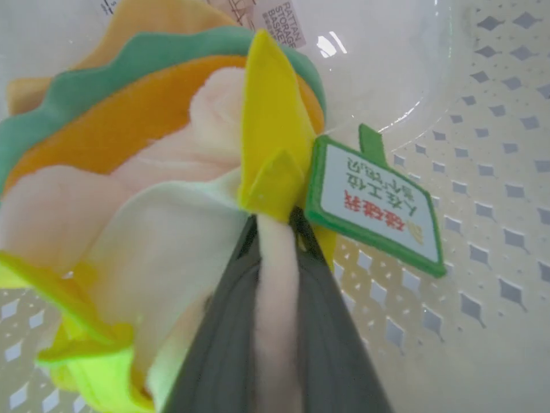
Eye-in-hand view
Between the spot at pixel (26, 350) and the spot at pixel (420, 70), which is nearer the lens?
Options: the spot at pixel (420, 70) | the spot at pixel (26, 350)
the spot at pixel (26, 350)
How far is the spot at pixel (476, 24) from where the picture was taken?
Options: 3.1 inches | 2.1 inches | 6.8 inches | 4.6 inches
4.6 inches
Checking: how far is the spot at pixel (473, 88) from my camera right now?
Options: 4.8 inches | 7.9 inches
4.8 inches
